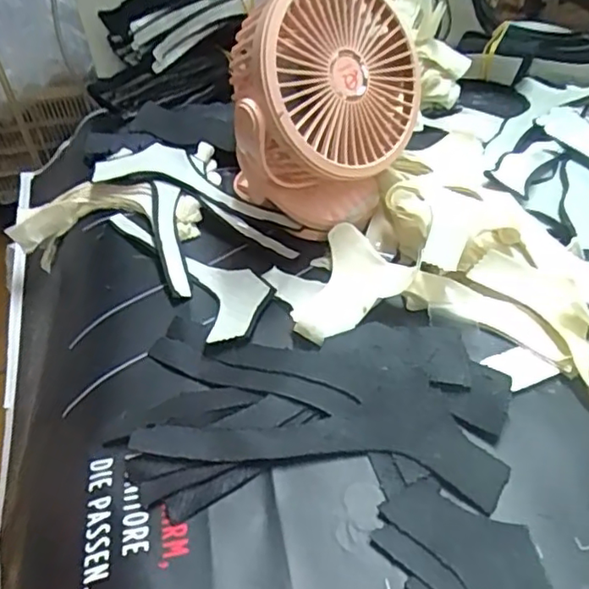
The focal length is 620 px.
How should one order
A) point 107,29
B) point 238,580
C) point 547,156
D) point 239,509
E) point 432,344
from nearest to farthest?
point 238,580
point 239,509
point 432,344
point 547,156
point 107,29

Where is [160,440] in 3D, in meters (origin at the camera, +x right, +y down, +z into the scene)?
(-0.070, 0.076, 0.321)

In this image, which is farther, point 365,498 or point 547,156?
point 547,156

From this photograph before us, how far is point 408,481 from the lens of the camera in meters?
0.304

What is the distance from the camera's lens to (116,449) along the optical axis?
33.1 cm

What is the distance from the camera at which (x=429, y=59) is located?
1.856ft

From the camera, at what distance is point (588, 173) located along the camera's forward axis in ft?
1.520

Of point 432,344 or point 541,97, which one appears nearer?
point 432,344

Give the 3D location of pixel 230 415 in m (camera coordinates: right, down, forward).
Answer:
(-0.035, 0.066, 0.333)

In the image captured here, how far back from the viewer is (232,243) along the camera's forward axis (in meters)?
0.471

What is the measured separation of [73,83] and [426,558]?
1.359m

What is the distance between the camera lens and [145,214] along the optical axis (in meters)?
0.490

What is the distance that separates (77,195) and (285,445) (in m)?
0.309

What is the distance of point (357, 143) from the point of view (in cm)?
40.7

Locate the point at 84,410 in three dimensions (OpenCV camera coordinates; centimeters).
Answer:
(-12.4, 6.8, 36.4)

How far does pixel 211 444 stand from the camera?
0.321m

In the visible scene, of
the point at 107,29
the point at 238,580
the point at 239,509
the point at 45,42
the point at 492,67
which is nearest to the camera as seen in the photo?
the point at 238,580

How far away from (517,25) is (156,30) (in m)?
0.352

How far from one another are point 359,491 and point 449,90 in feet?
1.315

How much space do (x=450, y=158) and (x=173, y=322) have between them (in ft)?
0.870

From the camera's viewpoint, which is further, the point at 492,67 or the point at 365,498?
the point at 492,67

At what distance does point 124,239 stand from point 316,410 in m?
0.232

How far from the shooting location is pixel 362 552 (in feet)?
0.920
